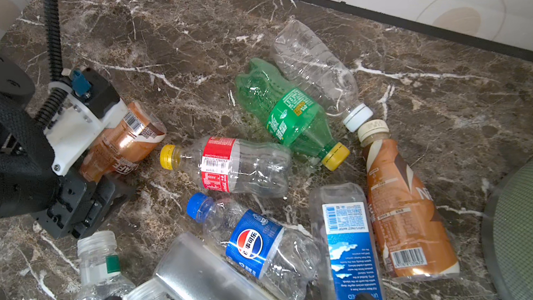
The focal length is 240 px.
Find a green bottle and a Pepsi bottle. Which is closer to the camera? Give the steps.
Green bottle: pixel (291, 114), depth ≈ 26.6 cm
Pepsi bottle: pixel (272, 251), depth ≈ 23.2 cm
Depths: 23.2 < 26.6
Closer: Pepsi bottle
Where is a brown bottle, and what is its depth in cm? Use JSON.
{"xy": [415, 248], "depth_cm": 21.4}
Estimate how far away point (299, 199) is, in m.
0.301
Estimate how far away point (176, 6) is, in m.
0.412
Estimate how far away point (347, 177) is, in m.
0.299
